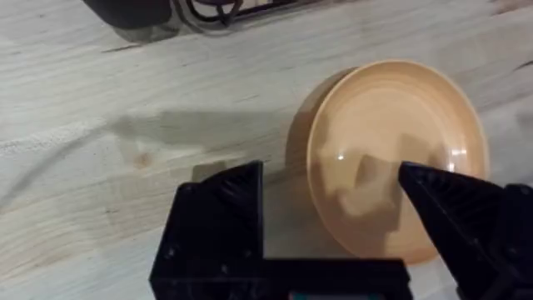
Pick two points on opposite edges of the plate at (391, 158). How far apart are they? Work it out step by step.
Actual size ≈ 17.2 cm
Opposite edges: (333, 236), (439, 72)
Size in pixels = √((439 − 333)² + (236 − 72)²) = 195 px
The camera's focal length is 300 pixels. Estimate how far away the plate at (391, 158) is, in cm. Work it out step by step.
Distance from the camera = focal length × actual size ÷ size in pixels = 300 × 17.2 ÷ 195 = 26.5 cm
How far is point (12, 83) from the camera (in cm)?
21.2
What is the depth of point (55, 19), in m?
0.221
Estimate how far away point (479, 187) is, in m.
0.162
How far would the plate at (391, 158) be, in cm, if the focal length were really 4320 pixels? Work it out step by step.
Distance from the camera = focal length × actual size ÷ size in pixels = 4320 × 17.2 ÷ 195 = 381.0 cm
